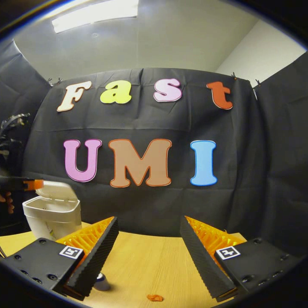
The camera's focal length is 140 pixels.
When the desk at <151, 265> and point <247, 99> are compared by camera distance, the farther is point <247, 99>.
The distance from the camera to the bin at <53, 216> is 301 mm.
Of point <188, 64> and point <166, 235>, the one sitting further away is point <188, 64>.
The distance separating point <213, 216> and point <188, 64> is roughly 2298 mm.
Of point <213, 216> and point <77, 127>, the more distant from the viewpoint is point <77, 127>.
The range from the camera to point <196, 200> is 717 mm.
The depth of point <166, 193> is 742 mm.
